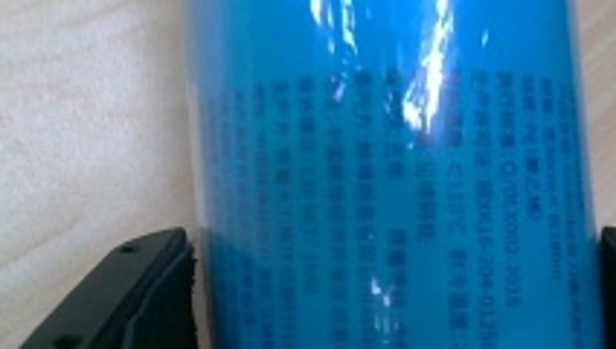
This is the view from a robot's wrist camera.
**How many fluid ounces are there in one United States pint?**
There are 16 United States fluid ounces in one United States pint.

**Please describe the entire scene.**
A glossy blue object with a rounded, tube-like form fills the middle of the view, and its surface carries many lines of dark printed characters and bright reflections. It lies on a pale surface that resembles light wood. Dark gripper parts are visible towards the lower left and at the right edge.

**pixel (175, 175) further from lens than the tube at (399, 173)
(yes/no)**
Yes

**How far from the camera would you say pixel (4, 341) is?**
106 mm from the camera.

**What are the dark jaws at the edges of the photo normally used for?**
They are normally used for grasping and holding objects.

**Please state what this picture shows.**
The picture shows a shiny blue, rounded object covered with lines of small dark printed text, lying on a pale surface.

